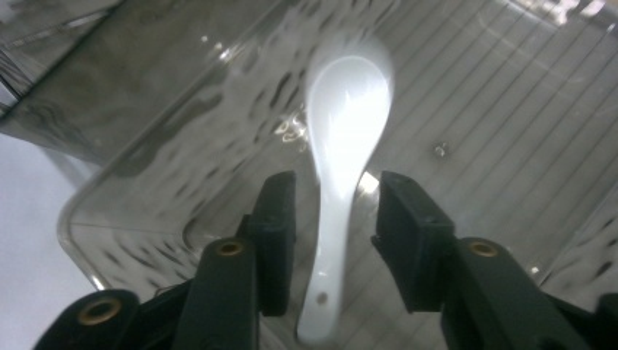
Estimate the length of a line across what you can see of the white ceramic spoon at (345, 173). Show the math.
Real span ~ 14.0 cm
Endpoints: (340, 306), (351, 47)
Span in pixels = sqrt((351 - 340)**2 + (306 - 47)**2) = 259 px
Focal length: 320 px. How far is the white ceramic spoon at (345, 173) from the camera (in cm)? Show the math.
Distance from the camera = focal length * real span / span in pixels = 320 * 14.0 / 259 = 17.3 cm
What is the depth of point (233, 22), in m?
0.162
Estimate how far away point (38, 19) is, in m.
0.211
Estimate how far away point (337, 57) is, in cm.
17.4
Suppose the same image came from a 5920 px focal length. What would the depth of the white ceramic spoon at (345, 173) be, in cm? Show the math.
Distance from the camera = focal length * real span / span in pixels = 5920 * 14.0 / 259 = 320.0 cm
